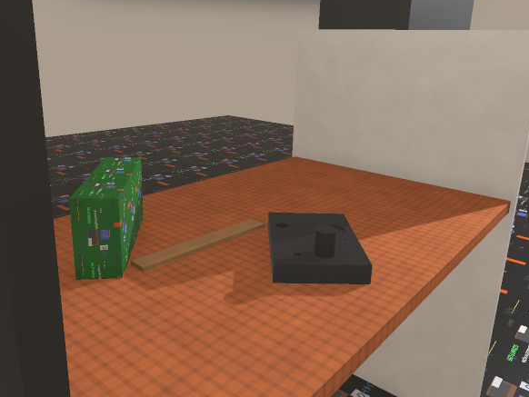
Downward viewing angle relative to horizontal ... 18 deg
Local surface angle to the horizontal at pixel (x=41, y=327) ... 90 deg
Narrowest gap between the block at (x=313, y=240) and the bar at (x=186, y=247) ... 0.006 m
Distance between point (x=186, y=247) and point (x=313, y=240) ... 0.204 m
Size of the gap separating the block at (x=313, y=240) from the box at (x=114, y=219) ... 0.213 m
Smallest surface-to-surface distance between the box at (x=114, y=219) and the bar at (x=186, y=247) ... 0.005 m
